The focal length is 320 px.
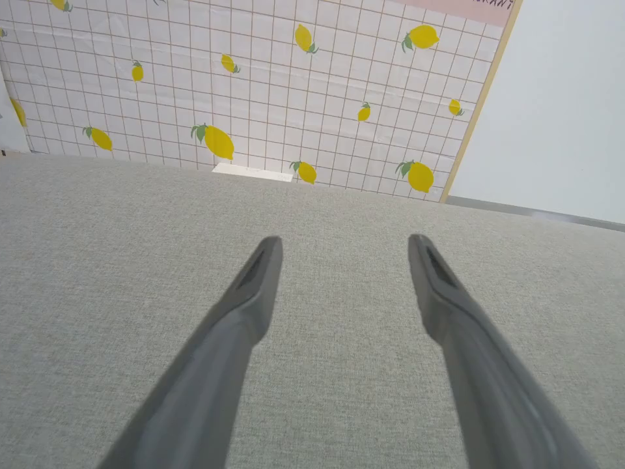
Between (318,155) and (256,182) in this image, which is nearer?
(256,182)

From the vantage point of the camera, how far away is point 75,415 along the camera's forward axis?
0.17m

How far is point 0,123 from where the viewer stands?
3.011 feet

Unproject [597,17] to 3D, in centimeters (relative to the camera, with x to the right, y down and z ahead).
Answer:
(79.7, -60.6, 78.2)

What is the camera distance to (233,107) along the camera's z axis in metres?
0.84

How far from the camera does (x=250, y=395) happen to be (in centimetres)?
18.7

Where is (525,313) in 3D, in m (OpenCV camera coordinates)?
(0.183, 0.068, 0.262)

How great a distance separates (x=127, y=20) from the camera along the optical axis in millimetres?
739

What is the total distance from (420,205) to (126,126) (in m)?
0.86

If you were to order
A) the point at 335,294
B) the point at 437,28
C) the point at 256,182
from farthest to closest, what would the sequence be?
the point at 437,28
the point at 256,182
the point at 335,294

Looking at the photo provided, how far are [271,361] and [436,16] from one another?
81.5 cm

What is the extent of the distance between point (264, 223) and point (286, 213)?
0.103ft

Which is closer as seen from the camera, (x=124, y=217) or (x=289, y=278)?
(x=289, y=278)

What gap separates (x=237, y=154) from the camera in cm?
91.8

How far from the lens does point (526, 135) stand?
38.74 inches

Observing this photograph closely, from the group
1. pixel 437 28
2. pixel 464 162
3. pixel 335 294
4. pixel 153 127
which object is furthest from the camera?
pixel 464 162

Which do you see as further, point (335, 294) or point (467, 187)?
point (467, 187)

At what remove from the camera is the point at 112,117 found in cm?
88.4

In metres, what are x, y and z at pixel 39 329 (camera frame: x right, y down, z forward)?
(-0.171, 0.059, 0.205)

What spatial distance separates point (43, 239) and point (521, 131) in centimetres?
119.8

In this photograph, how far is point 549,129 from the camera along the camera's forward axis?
0.97m

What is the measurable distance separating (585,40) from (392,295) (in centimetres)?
109.4

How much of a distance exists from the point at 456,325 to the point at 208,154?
95.1cm
